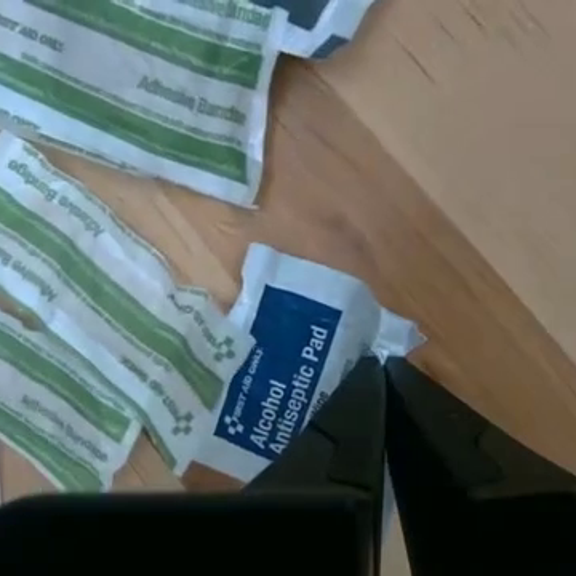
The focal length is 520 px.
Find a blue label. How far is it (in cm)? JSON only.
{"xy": [274, 383], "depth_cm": 11.7}
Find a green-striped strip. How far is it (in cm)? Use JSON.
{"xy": [204, 154], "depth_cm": 11.3}
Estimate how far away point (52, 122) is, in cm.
12.1
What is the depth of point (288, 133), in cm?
11.1
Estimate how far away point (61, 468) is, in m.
0.132
